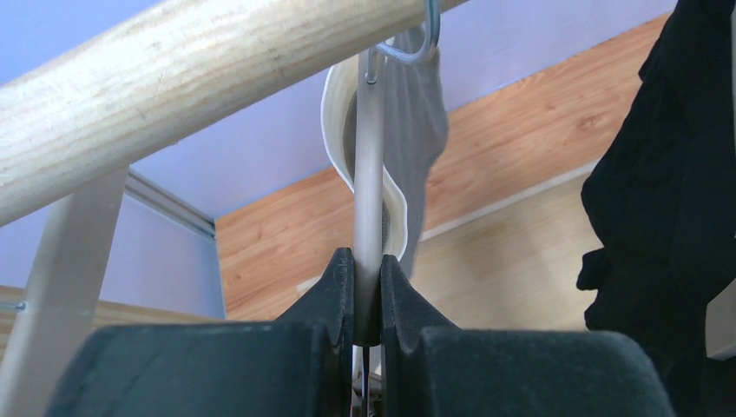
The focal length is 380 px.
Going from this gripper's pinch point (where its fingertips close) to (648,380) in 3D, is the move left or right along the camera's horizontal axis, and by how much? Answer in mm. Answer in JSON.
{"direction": "right", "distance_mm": 24}

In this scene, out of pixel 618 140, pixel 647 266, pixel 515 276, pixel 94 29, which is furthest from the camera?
pixel 515 276

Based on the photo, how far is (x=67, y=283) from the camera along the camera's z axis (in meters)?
0.17

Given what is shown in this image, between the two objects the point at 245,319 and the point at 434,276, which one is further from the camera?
the point at 245,319

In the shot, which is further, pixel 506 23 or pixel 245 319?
pixel 245 319

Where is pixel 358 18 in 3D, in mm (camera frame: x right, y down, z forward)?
(-4, -42, 80)

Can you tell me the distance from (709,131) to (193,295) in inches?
28.52

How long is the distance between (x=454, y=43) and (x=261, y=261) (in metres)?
0.52

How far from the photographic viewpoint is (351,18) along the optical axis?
0.08 m

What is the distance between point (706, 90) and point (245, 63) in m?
0.23

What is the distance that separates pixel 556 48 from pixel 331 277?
755 millimetres

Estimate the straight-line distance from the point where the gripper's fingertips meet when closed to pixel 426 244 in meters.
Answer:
0.47

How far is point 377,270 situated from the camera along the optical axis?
12.3 centimetres

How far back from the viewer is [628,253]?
221mm

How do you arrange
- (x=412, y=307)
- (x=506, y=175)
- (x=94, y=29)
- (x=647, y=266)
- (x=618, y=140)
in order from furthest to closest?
(x=506, y=175), (x=94, y=29), (x=618, y=140), (x=647, y=266), (x=412, y=307)

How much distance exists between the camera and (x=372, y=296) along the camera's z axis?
0.393 feet

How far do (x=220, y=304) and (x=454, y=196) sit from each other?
1.585 feet

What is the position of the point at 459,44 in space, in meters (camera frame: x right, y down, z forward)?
(0.141, -0.277, 0.617)

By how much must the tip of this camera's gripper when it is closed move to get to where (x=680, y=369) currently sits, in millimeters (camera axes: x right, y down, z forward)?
(133, 49, 10)

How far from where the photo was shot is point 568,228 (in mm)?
584

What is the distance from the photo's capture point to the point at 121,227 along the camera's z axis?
1.927ft

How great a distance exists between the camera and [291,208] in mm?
756

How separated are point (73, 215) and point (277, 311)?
527 mm

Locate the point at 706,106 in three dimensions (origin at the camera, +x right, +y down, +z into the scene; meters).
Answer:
(0.170, -0.054, 0.190)

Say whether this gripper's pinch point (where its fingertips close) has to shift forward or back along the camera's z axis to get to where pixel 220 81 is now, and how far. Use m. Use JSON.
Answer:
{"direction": "back", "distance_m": 0.067}

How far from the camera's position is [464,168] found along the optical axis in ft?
2.24

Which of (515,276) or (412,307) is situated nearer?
(412,307)
